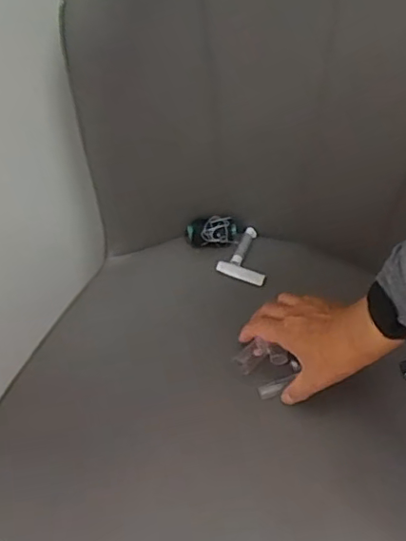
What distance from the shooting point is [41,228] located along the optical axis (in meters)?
0.721

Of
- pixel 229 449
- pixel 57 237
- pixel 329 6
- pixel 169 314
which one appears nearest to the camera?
pixel 329 6

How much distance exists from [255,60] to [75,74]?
17.5 cm

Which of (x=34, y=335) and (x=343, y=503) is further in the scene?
(x=34, y=335)

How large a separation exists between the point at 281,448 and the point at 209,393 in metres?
0.089

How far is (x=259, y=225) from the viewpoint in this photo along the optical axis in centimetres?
65.0

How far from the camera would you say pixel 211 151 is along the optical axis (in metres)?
0.598

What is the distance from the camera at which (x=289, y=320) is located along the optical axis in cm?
51.1

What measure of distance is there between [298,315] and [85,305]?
0.240m

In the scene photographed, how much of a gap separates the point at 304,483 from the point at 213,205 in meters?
0.311

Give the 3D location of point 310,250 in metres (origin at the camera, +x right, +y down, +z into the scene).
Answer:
(0.125, -0.024, 0.634)

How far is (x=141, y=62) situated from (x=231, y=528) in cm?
43.4

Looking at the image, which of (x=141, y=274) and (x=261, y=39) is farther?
(x=141, y=274)

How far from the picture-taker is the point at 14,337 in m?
0.780

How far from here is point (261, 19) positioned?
0.479m

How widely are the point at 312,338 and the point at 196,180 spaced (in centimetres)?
23.7

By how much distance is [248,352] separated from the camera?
0.548 meters

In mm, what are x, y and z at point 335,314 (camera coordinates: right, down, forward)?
(118, 39, 492)

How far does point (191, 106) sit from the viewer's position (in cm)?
55.9

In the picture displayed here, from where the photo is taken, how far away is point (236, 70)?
0.528m

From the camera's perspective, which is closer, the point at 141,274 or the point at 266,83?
the point at 266,83

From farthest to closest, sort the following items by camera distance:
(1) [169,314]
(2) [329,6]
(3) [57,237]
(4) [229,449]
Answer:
(3) [57,237]
(1) [169,314]
(4) [229,449]
(2) [329,6]

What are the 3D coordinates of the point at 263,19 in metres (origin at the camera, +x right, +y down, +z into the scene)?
(0.055, -0.226, 0.479)
